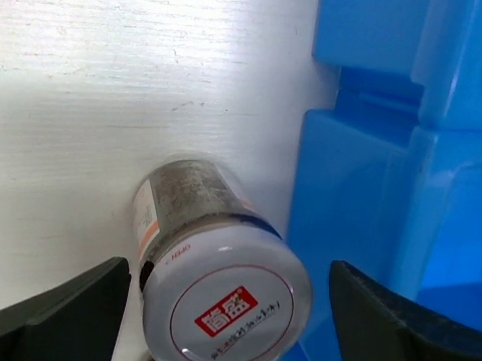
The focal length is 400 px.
What distance is the blue bin located at (462, 53) from the robot's fingertips? 10 cm
